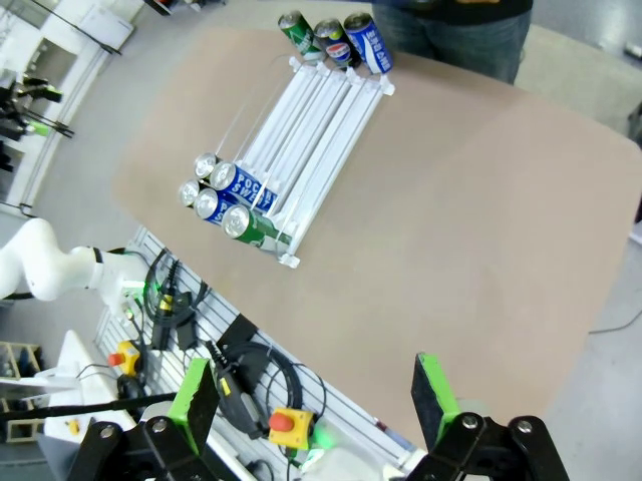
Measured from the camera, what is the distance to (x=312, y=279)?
61.8 cm

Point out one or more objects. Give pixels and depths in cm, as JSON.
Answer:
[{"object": "red stop button", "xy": [283, 426], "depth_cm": 63.0}]

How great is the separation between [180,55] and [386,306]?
2.866 metres

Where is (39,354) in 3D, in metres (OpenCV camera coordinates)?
(-2.934, 1.088, 2.871)

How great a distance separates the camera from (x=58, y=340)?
2.704m

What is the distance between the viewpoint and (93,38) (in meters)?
2.871

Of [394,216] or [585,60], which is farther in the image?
[585,60]

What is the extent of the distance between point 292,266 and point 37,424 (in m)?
3.364

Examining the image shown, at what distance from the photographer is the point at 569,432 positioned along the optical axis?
3.394 feet

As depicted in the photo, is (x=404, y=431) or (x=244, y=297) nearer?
(x=404, y=431)

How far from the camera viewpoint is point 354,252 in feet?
1.951

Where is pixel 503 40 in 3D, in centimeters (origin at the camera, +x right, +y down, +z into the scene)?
(34.7, -40.0, 55.5)

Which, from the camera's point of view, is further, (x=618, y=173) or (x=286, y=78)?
(x=286, y=78)

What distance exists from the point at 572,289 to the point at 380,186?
0.348m

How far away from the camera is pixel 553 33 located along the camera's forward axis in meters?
1.324

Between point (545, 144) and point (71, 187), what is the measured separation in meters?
3.738

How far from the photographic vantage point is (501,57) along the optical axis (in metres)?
0.607

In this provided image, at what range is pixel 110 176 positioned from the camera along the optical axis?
2.593 meters
